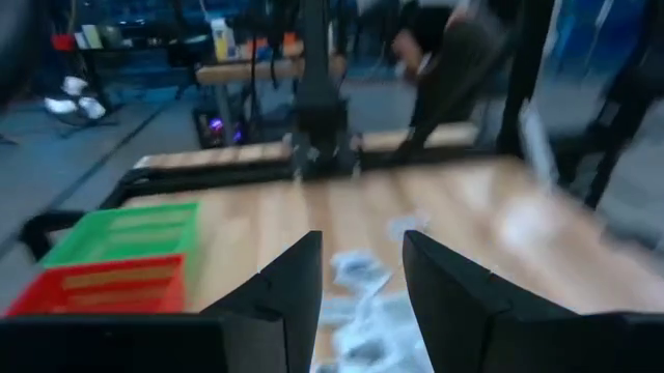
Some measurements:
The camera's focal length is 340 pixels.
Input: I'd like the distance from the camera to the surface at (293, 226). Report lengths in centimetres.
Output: 50.3 centimetres
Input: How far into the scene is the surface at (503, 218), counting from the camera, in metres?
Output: 0.494 metres
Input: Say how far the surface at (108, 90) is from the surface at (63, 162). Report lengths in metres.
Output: 1.341 metres
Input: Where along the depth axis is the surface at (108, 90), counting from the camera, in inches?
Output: 150.9 inches
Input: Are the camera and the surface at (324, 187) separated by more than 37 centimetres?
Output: yes
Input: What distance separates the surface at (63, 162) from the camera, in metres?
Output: 2.877 metres
